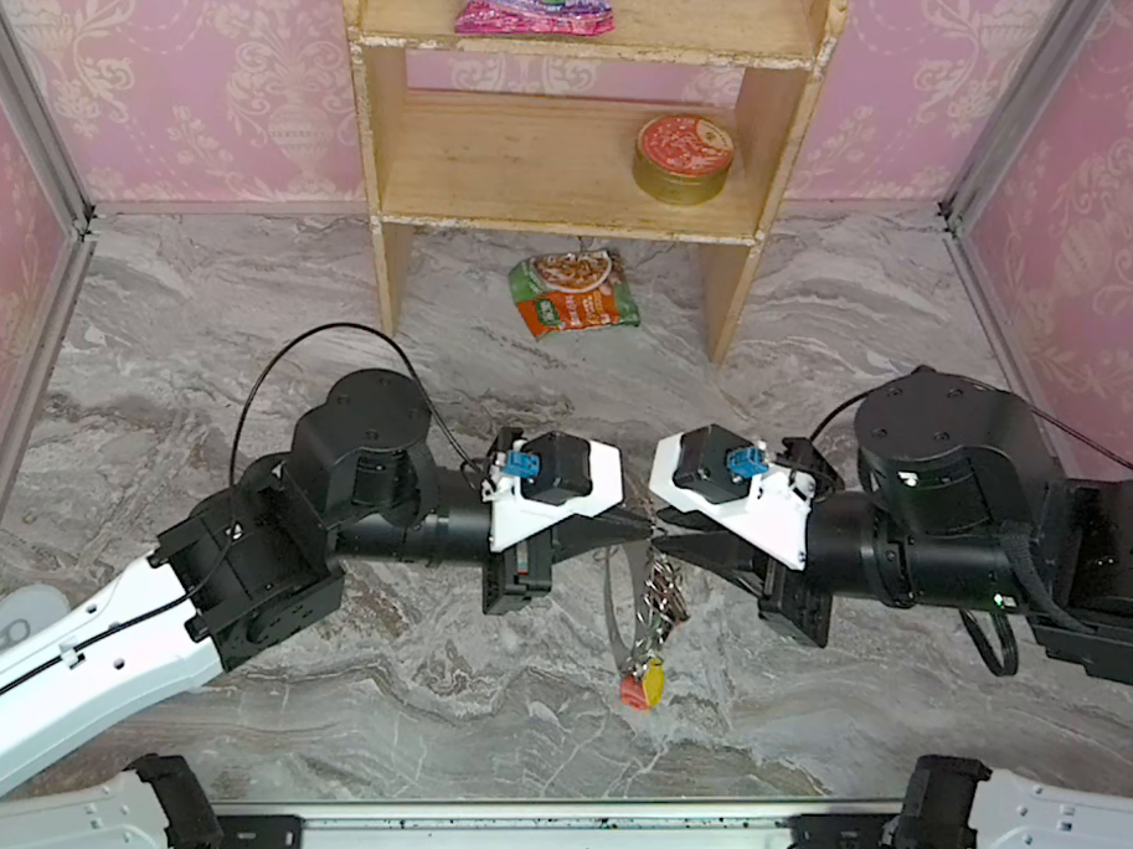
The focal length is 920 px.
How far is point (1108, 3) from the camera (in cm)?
99.4
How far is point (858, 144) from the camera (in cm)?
119.5
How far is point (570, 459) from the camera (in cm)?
47.4
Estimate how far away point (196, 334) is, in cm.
110.4
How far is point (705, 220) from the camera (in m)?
0.93
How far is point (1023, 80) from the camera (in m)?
1.10
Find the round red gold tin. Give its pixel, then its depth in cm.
(681, 160), 93.0 cm
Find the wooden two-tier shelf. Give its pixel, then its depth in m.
(765, 5), 0.796 m
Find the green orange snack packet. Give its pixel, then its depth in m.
(559, 289), 1.121 m
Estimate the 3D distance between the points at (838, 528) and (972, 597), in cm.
6.7
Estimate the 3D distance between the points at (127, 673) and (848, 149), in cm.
107.0
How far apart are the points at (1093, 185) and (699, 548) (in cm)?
79.2
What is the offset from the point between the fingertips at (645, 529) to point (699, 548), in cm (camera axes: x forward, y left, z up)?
-4.9, -2.2, 0.2
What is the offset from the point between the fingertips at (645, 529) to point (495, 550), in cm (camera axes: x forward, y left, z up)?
-4.2, 9.6, -0.2
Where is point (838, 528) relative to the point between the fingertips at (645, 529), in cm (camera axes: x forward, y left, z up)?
-9.9, -8.1, 2.6
